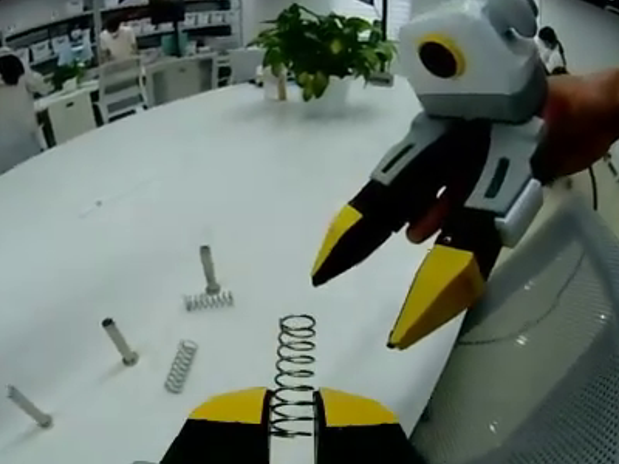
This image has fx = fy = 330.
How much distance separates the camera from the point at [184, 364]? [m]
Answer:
0.265 metres
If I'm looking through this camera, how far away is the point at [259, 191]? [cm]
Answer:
53.1 centimetres
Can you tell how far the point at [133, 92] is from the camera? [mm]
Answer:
2546 millimetres
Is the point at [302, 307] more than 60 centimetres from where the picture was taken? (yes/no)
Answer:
no
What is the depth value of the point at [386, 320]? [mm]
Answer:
315 millimetres
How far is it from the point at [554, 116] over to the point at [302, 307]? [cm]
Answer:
28.1 centimetres
